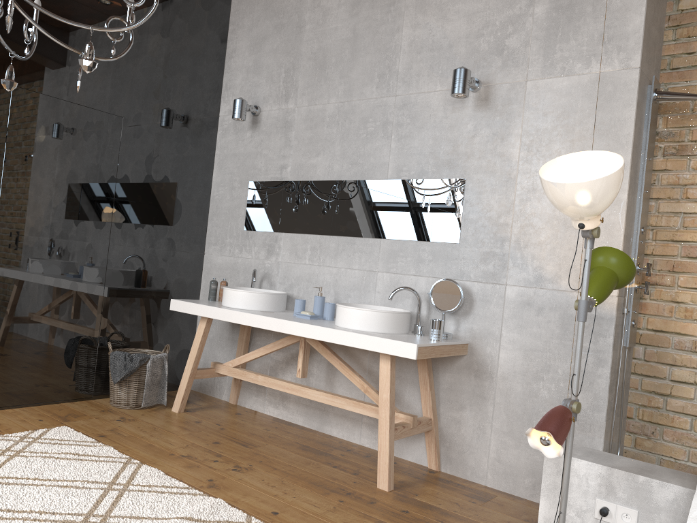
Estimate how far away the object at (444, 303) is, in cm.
340.9
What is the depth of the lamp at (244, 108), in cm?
456.5
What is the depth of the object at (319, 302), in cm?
391.2
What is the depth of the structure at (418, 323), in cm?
352.6
